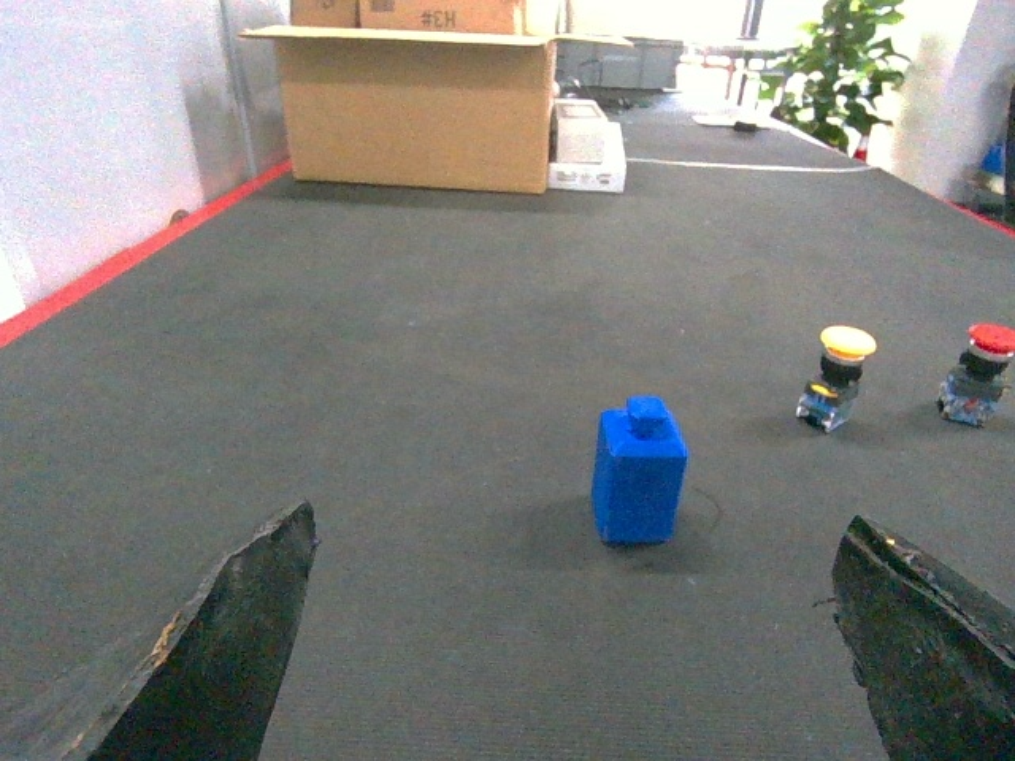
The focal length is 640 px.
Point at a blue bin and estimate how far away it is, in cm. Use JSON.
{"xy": [643, 451], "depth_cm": 36.8}
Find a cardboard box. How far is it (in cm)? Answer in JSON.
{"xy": [597, 178], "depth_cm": 115.6}
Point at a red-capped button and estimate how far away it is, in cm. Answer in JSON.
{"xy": [980, 333], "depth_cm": 50.4}
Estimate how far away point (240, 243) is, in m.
0.874
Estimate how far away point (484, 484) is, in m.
0.450
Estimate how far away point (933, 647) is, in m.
0.079
